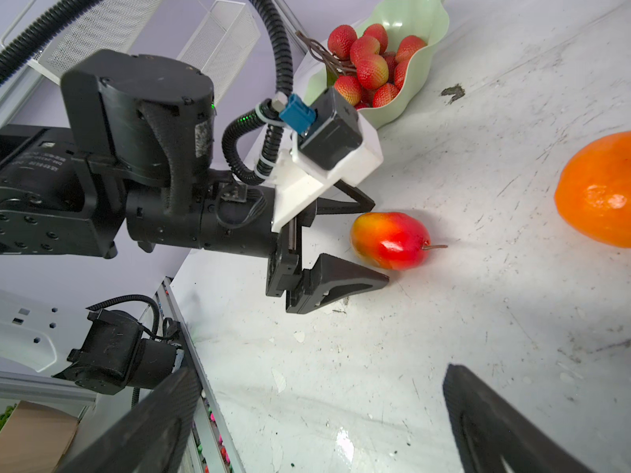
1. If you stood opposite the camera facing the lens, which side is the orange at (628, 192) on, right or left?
left
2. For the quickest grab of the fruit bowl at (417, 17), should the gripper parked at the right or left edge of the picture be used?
right
